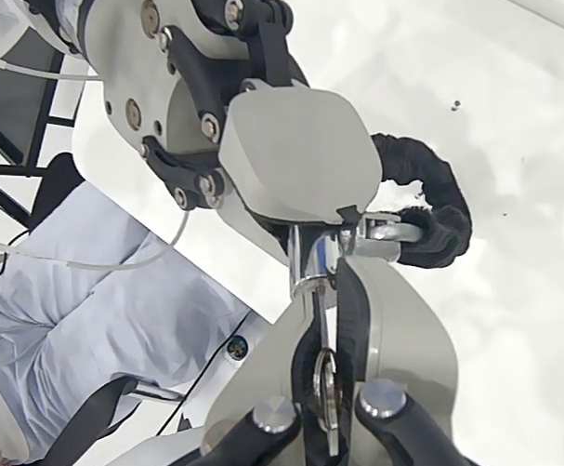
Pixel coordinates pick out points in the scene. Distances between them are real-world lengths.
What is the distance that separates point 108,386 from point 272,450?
0.72 meters

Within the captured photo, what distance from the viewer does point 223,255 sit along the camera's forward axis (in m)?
0.55

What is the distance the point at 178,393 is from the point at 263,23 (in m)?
0.77

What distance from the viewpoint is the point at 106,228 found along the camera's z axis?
2.534 ft

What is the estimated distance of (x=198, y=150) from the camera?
18.6cm

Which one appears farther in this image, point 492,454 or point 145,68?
point 492,454

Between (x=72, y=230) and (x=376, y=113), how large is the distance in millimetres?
572

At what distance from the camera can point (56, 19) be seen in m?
0.22

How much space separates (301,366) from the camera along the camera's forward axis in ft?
0.33

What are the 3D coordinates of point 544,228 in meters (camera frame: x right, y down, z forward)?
(0.223, -0.006, 0.358)

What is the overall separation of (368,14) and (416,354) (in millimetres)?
418

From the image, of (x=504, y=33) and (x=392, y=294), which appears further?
(x=504, y=33)

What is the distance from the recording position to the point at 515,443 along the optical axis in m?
0.37

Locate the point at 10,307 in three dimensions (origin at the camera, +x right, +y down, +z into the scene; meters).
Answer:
(-0.475, 0.131, 0.824)

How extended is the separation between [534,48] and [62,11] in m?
0.34

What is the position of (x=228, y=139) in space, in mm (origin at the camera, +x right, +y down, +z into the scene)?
(-16, -28, 141)

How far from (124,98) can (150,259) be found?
1.788 feet

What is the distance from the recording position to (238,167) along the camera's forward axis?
0.454 feet

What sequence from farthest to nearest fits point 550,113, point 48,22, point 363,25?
1. point 363,25
2. point 550,113
3. point 48,22

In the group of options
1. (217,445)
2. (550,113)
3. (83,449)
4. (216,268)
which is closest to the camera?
(217,445)

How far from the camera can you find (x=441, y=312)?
40.9 cm

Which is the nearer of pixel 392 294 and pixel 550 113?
pixel 392 294

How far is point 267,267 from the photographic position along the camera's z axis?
515mm
